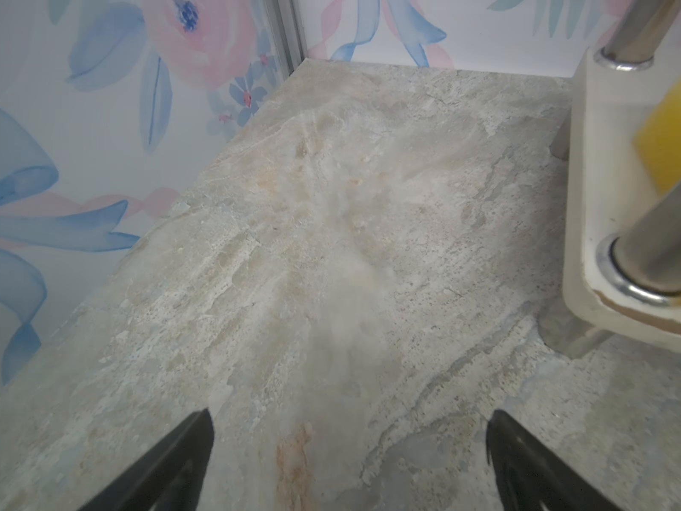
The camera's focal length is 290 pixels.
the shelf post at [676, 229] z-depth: 0.08 m
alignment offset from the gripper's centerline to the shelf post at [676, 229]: 0.10 m to the right / 0.06 m up
